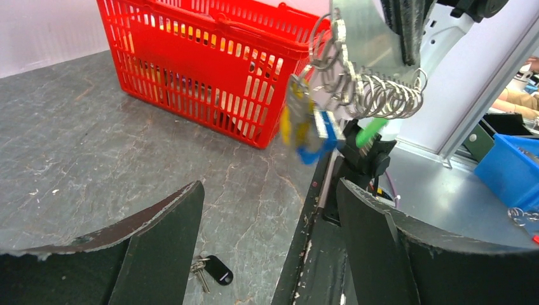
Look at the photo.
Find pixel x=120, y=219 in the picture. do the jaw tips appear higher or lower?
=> higher
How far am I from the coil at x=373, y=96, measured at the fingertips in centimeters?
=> 7 centimetres
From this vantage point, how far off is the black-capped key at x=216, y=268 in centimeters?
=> 36 centimetres
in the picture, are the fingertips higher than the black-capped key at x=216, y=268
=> yes
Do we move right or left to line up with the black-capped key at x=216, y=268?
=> left
